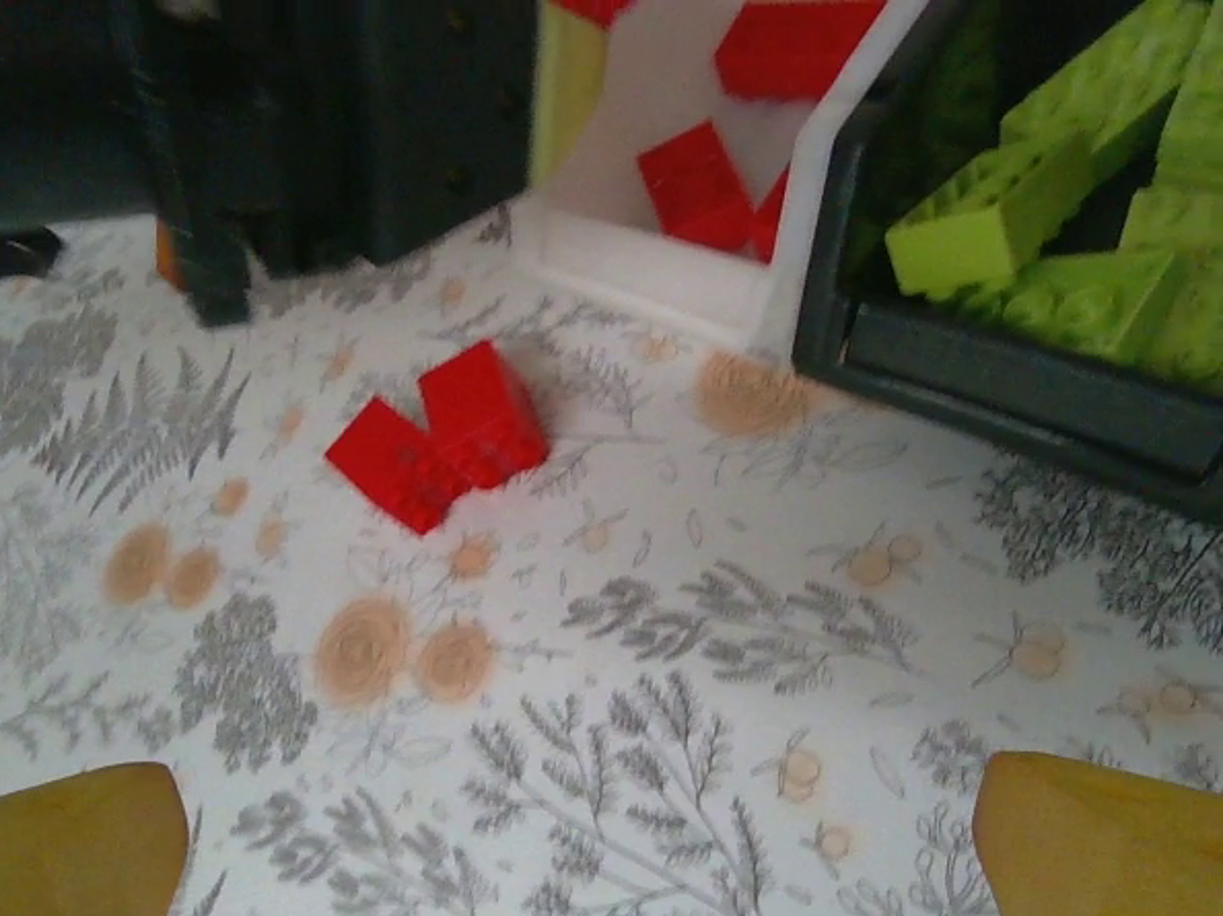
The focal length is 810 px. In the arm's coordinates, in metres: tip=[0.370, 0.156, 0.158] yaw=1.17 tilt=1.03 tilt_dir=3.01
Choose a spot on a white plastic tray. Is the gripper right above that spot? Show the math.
White plastic tray: at (589, 235)
Spot straight below the gripper: (804, 885)
Offset right in the image ≈ -0.032 m
Offset up in the image ≈ 0.201 m
Image right, in the arm's axes = (cos(yaw), sin(yaw)) = (cos(1.17), sin(1.17)) = (0.390, 0.921)
Image up, in the arm's axes = (-sin(yaw), cos(yaw)) = (-0.921, 0.390)
Move = offset right * image right + offset up * image up = -0.032 * (0.390, 0.921) + 0.201 * (-0.921, 0.390) = (-0.198, 0.049) m
Target = tip + move = (0.370, 0.156) + (-0.198, 0.049) = (0.172, 0.205) m
Distance to move = sqrt((-0.198)^2 + 0.049^2) = 0.204 m
Lined up (within 0.02 m)? 0.204 >= 0.02, so no
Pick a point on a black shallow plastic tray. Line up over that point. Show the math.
Black shallow plastic tray: at (1110, 423)
Spot straight below the gripper: (804, 885)
Offset right in the image ≈ 0.094 m
Offset up in the image ≈ 0.091 m
Image right, in the arm's axes = (cos(yaw), sin(yaw)) = (cos(1.17), sin(1.17)) = (0.390, 0.921)
Image up, in the arm's axes = (-sin(yaw), cos(yaw)) = (-0.921, 0.390)
Move = offset right * image right + offset up * image up = 0.094 * (0.390, 0.921) + 0.091 * (-0.921, 0.390) = (-0.047, 0.122) m
Target = tip + move = (0.370, 0.156) + (-0.047, 0.122) = (0.323, 0.278) m
Distance to move = sqrt((-0.047)^2 + 0.122^2) = 0.131 m
Lined up already (within 0.02 m)? 0.131 >= 0.02, so no
